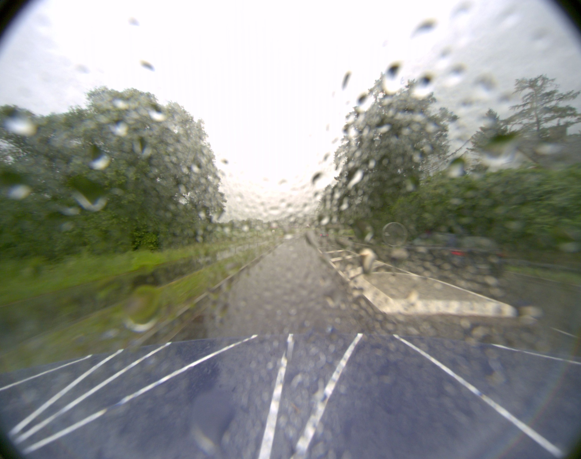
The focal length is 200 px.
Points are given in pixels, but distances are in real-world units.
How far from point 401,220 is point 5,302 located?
883 inches

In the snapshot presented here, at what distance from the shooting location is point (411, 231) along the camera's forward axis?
18270 millimetres

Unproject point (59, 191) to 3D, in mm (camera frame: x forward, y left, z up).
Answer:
(22418, 25453, 4471)

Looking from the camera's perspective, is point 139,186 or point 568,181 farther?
point 139,186

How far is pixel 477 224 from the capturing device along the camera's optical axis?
1146cm

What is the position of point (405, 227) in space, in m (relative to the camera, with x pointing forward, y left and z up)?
(18.64, -10.38, 0.39)

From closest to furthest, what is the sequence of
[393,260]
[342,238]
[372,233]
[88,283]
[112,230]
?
1. [393,260]
2. [88,283]
3. [112,230]
4. [372,233]
5. [342,238]

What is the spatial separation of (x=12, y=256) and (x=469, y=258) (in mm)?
31248

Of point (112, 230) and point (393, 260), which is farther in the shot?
point (112, 230)

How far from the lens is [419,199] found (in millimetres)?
16288

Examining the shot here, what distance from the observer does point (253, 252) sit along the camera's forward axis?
13.4 meters

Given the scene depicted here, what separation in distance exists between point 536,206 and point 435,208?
14.7 feet

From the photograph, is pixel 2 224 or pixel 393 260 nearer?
pixel 393 260

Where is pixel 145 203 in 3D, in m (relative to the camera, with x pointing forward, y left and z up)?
(21.14, 15.18, 2.90)

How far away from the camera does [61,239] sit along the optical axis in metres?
17.7

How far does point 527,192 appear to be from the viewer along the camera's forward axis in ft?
29.9

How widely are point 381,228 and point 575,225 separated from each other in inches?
689

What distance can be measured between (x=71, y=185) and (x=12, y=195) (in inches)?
220

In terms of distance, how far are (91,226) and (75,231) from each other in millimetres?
2192

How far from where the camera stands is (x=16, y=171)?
2279 centimetres

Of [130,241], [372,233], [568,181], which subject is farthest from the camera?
[372,233]

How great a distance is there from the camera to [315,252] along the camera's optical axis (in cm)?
1458

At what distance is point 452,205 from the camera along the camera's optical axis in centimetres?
1179
